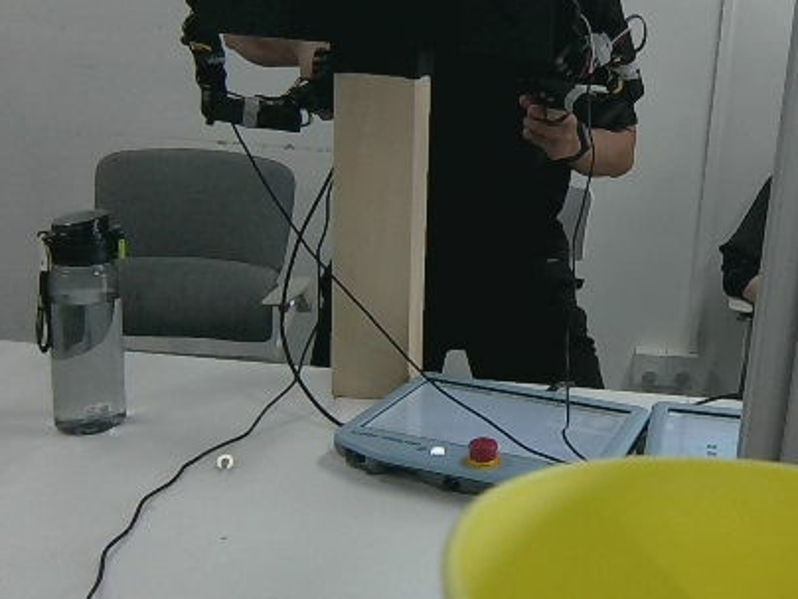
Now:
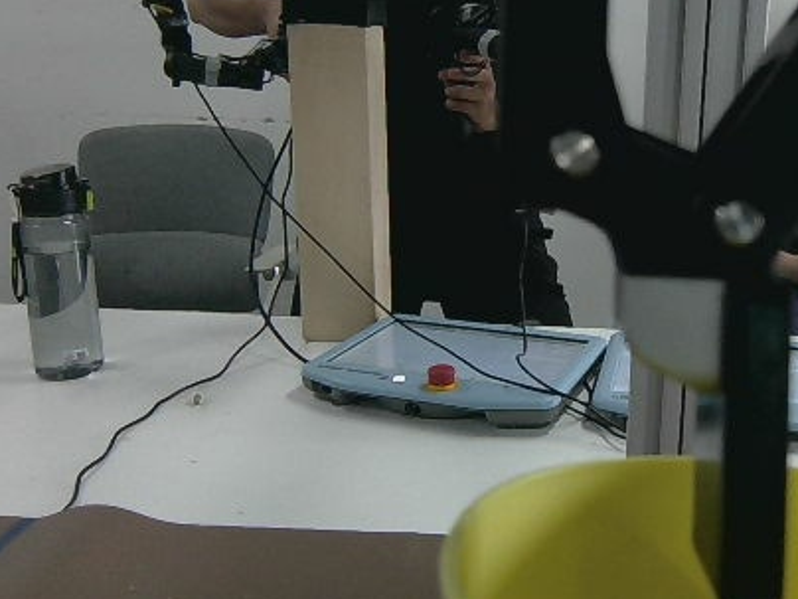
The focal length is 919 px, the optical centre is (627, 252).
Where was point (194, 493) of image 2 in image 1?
[226, 577]
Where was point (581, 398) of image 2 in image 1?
hidden
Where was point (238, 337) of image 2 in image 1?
[266, 391]
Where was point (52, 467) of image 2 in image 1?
[74, 541]
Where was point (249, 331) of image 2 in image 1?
[278, 385]
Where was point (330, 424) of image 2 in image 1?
[364, 497]
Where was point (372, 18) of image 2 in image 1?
[422, 69]
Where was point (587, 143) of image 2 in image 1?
moved
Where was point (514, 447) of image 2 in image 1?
hidden
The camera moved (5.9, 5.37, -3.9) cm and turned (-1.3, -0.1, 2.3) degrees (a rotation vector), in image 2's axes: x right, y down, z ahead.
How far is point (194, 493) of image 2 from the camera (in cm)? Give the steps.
Match in image 1: (226, 577)
Lens distortion: small
With the camera's turn undone = (226, 577) rotated by (1.3, 0.1, -2.3) degrees = (244, 569)
Shift in y = 569 - 493 = 76 px
Pixels from centre = 569 - 252 = 317 px
Depth = (focal length * move down - pixels from centre * move ahead) / shift = (919 * 5.37 - 317 * (-3.9)) / 76 = (4935.03 - (-1236.3)) / 76 = 6171.33 / 76 = 81.2 cm
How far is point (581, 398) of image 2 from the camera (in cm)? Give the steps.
Match in image 1: hidden, so can't triangulate
Depth by eye ≈ 101.5 cm
